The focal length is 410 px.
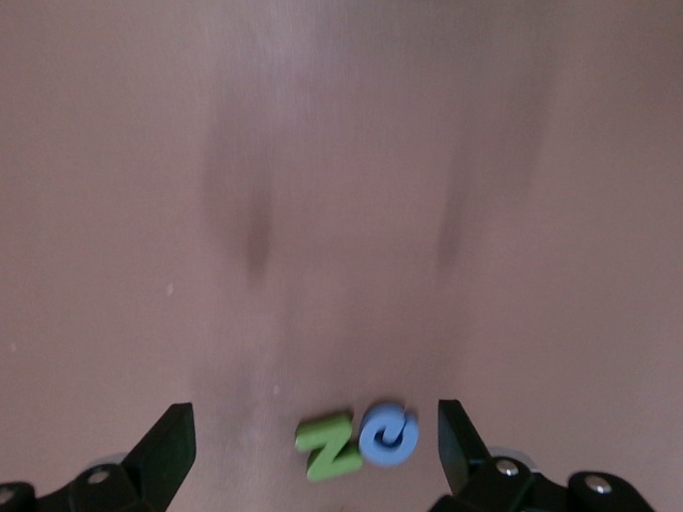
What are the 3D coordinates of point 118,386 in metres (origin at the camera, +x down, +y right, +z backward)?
(0.069, -0.120, -0.219)

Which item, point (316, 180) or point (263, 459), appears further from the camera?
point (263, 459)

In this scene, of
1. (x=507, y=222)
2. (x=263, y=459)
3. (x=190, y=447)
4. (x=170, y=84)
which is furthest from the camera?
(x=263, y=459)

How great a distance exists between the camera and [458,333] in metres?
0.222

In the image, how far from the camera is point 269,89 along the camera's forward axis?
192mm

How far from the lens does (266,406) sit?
0.225 meters

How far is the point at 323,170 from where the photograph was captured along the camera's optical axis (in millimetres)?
201

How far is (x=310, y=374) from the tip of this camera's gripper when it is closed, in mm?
59

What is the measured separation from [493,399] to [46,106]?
0.271 metres

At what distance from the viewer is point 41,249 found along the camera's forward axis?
0.663 ft

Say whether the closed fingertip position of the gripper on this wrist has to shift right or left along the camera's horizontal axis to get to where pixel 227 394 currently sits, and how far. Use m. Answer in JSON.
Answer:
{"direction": "left", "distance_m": 0.052}

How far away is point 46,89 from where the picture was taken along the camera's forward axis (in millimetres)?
187

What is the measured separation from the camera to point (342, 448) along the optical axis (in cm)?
23.1

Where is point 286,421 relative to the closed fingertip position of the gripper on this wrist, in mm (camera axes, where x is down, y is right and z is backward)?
(31, -21, -64)

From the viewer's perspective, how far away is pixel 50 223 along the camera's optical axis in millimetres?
200

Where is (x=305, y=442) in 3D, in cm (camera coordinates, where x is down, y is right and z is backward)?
(9.9, -2.1, -22.2)

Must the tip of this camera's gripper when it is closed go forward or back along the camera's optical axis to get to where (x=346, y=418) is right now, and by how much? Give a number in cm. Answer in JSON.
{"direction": "forward", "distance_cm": 6.2}

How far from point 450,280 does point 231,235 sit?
114mm

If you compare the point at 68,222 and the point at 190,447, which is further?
the point at 68,222

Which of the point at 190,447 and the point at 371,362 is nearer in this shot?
the point at 190,447

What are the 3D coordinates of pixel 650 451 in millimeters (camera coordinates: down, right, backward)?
(116, 182, -244)

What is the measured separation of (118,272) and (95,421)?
86mm

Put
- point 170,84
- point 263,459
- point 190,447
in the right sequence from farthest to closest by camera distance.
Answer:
point 263,459 → point 170,84 → point 190,447

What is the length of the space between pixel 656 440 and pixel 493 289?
0.142m

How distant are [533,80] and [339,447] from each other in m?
0.212

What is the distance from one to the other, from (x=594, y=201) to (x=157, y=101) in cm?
22.1

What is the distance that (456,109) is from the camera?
0.198 metres
